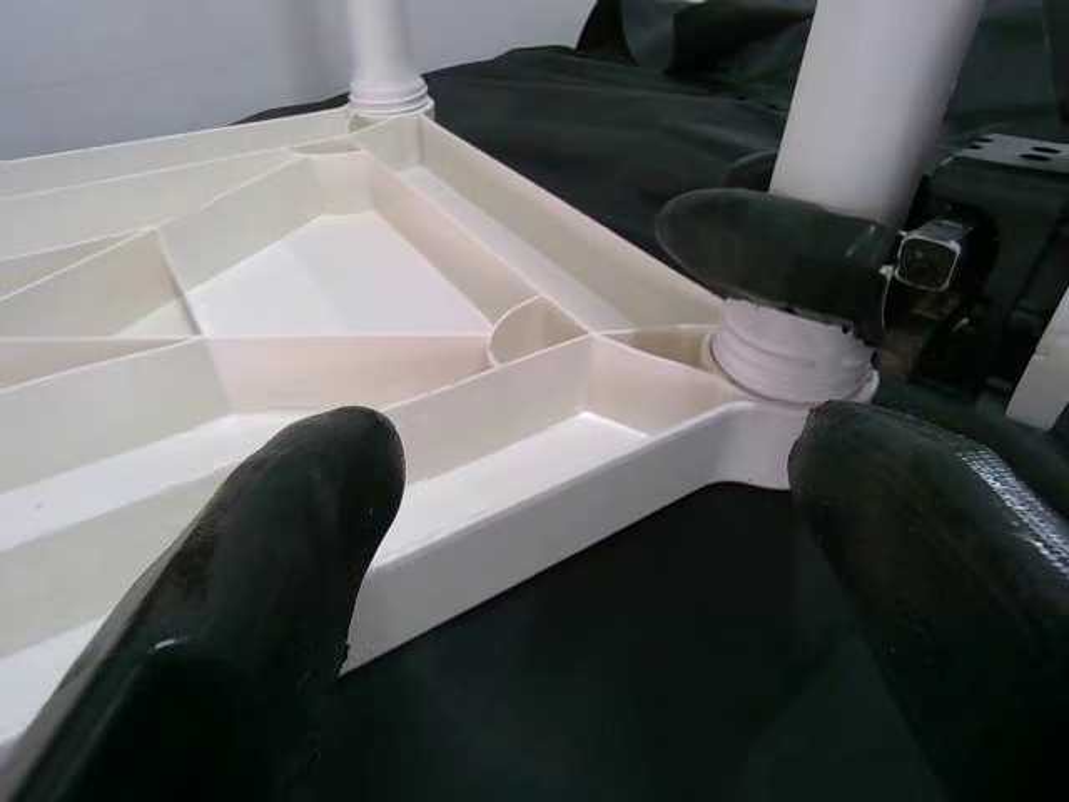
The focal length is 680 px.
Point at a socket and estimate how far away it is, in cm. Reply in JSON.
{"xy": [785, 353], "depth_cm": 19.1}
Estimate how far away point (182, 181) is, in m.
0.311
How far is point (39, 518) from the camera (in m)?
0.189
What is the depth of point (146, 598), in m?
0.059
